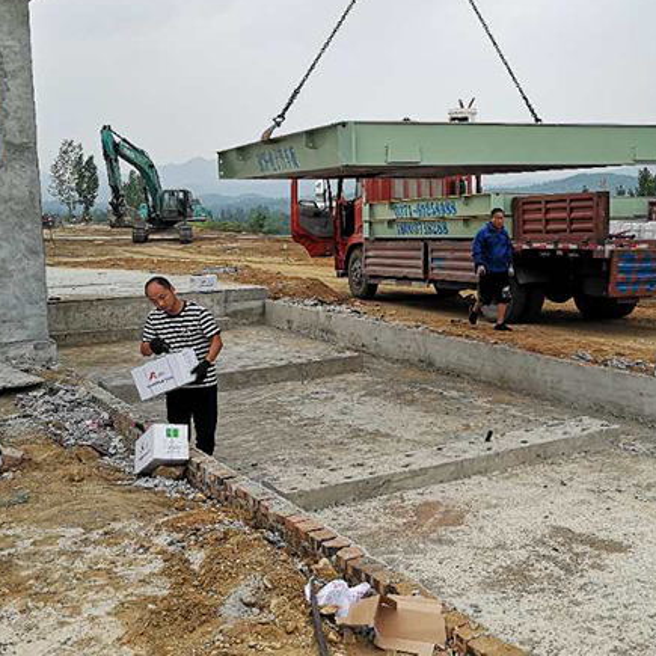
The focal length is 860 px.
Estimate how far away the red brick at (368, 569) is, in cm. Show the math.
Edge pixels: (348, 564), (382, 579)
Real span ~ 16.7 cm
Apparent span = sqrt((382 - 348)**2 + (579 - 564)**2) = 37 px
Distance = focal length * real span / apparent span = 860 * 16.7 / 37 = 388.2 cm
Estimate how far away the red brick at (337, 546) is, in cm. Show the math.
Edge pixels: (323, 554), (349, 541)
Real span ~ 13.7 cm
Apparent span = sqrt((349 - 323)**2 + (554 - 541)**2) = 29 px
Distance = focal length * real span / apparent span = 860 * 13.7 / 29 = 406.3 cm
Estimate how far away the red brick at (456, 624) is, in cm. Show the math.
Edge pixels: (451, 610), (451, 639)
Real span ~ 11.8 cm
Apparent span = 639 - 610 = 29 px
Distance = focal length * real span / apparent span = 860 * 11.8 / 29 = 349.9 cm
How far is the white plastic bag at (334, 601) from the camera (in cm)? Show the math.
Edge pixels: (305, 598), (372, 590)
Real span ~ 28.5 cm
Apparent span = sqrt((372 - 305)**2 + (598 - 590)**2) = 67 px
Distance = focal length * real span / apparent span = 860 * 28.5 / 67 = 365.8 cm
